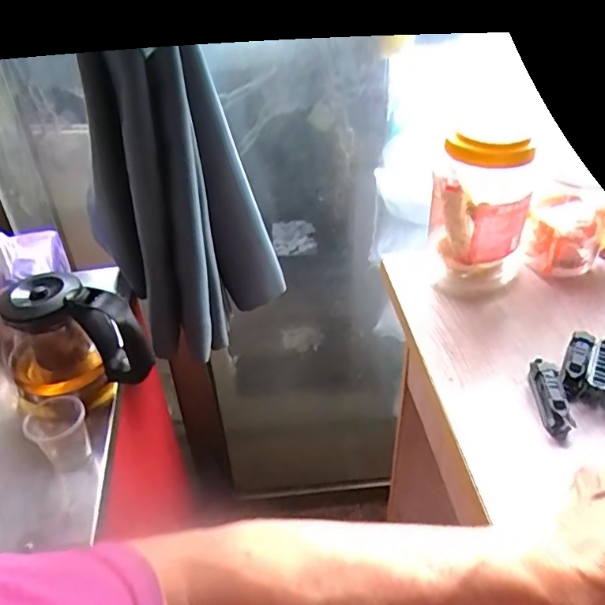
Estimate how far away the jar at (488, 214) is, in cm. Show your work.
Edge pixels: (485, 139), (472, 296)
True size ≈ 16.0 cm
Size in pixels = √((485 − 472)² + (296 − 139)²) = 158 px
Focal length ≈ 560 px
Distance from the camera = focal length × true size ÷ size in pixels = 560 × 16.0 ÷ 158 = 56.7 cm
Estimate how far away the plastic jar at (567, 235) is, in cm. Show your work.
Edge pixels: (563, 193), (562, 278)
True size ≈ 9.2 cm
Size in pixels = √((563 − 562)² + (278 − 193)²) = 85 px
Distance from the camera = focal length × true size ÷ size in pixels = 560 × 9.2 ÷ 85 = 60.6 cm
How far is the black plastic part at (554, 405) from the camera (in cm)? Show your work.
Edge pixels: (538, 358), (563, 441)
True size ≈ 7.2 cm
Size in pixels = √((563 − 538)² + (441 − 358)²) = 87 px
Distance from the camera = focal length × true size ÷ size in pixels = 560 × 7.2 ÷ 87 = 46.3 cm
